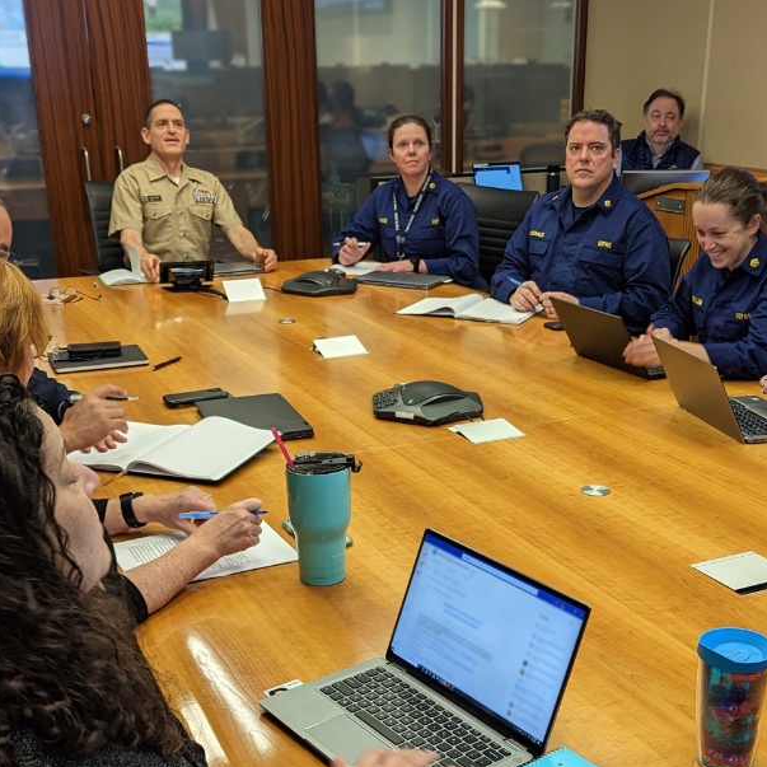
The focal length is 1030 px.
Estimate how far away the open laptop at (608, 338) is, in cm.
289.3
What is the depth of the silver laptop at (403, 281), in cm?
409.0
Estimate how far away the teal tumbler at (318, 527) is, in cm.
161.8
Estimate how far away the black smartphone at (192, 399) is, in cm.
260.9
